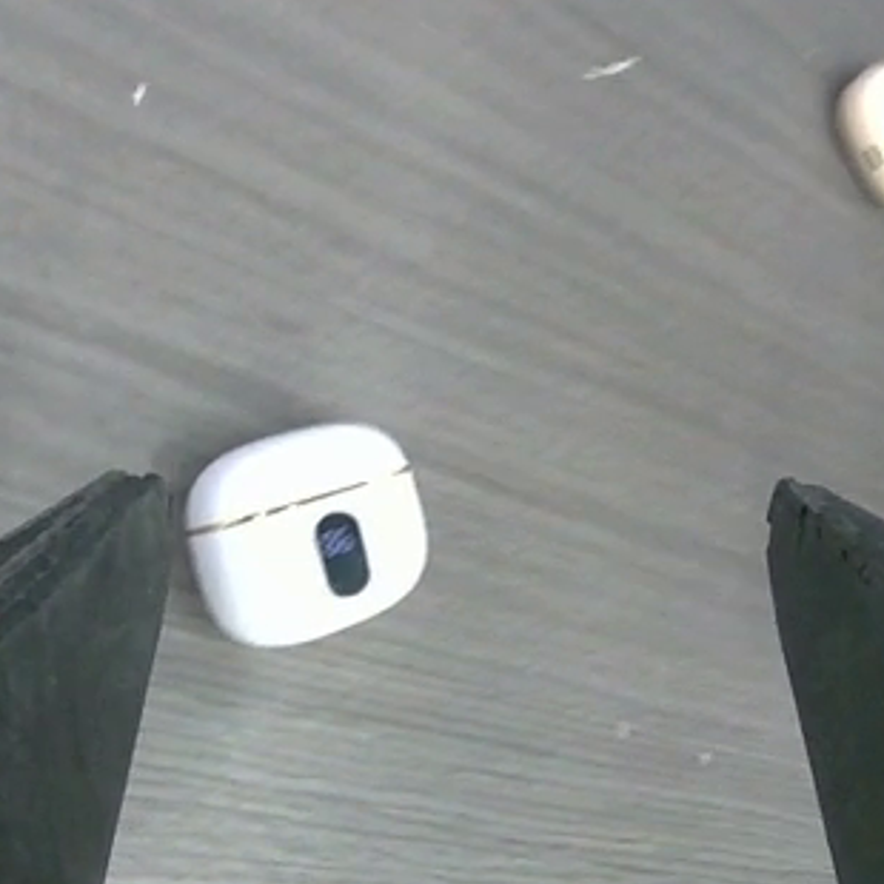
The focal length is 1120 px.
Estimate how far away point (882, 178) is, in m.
0.422
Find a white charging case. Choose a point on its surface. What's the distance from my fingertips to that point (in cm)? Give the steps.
Where the fingertips would meet: at (470, 511), depth ≈ 14.9 cm
White charging case: at (306, 517), depth ≈ 23.7 cm
Forward = object depth − fingertip depth = 23.7 − 14.9 = 8.8 cm
Right of the fingertips ≈ -3.7 cm
Down from the fingertips ≈ 1.2 cm
Distance = √(forward² + right² + down²) = √(8.8² + (-3.7)² + 1.2²) = 9.6 cm
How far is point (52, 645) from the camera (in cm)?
10.9
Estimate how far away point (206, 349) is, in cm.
25.6
